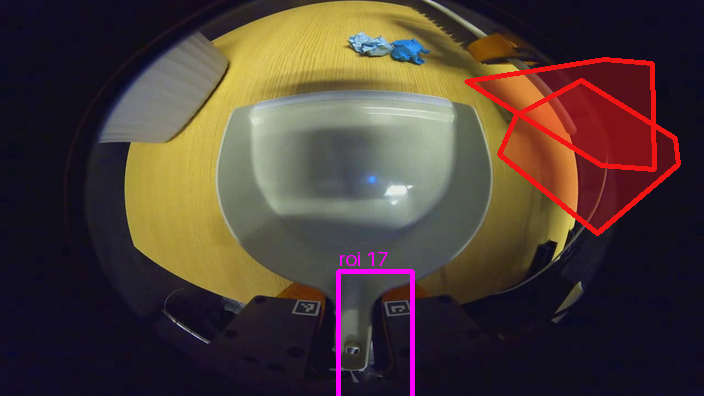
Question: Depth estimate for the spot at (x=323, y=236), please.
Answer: 136 mm

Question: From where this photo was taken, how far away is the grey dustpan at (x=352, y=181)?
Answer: 132 mm

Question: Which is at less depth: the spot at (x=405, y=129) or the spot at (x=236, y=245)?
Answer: the spot at (x=405, y=129)

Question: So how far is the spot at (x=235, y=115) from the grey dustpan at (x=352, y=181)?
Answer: 124 mm

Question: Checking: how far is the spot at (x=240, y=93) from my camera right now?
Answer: 126 mm

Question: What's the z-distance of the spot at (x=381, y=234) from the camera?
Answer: 135 mm

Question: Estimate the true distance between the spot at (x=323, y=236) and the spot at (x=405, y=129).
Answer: 117 mm

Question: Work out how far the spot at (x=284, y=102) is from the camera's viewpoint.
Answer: 119 mm

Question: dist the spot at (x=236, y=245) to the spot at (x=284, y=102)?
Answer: 166 mm

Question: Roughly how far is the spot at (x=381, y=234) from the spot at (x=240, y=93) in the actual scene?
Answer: 217 mm

